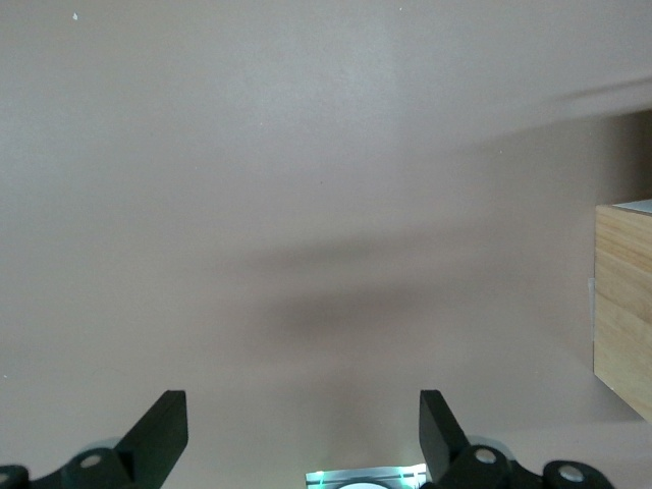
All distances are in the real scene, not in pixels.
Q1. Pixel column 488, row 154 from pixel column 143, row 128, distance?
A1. 45.4 cm

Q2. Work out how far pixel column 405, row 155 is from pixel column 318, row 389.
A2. 37.0 cm

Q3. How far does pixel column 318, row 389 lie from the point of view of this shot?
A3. 60.8 cm

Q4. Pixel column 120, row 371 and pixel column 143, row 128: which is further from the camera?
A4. pixel column 120, row 371

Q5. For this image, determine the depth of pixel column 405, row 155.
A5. 51.6 cm

